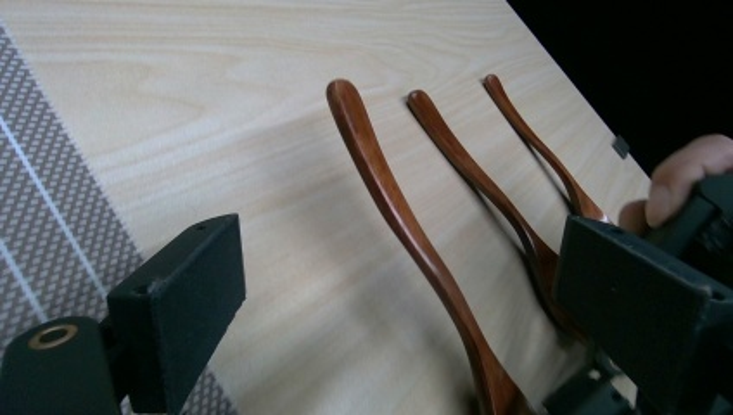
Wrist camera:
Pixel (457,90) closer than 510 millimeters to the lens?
yep
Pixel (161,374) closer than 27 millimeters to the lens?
nope
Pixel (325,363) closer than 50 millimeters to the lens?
nope
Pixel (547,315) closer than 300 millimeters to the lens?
yep
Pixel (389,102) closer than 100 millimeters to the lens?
nope
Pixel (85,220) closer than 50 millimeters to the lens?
nope
